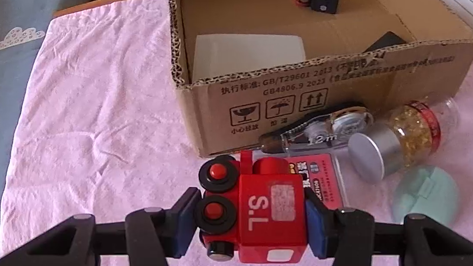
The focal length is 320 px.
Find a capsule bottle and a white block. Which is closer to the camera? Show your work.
Capsule bottle: at (402, 137), depth ≈ 20.5 cm
White block: at (249, 56), depth ≈ 23.2 cm
Compare the depths: 20.5 < 23.2
Closer: capsule bottle
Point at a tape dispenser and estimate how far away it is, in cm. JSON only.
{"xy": [323, 126], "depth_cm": 22.9}
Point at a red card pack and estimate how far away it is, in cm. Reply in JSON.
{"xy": [321, 178], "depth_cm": 21.9}
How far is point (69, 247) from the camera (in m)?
0.078
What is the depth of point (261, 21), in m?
0.334
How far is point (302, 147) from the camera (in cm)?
23.8
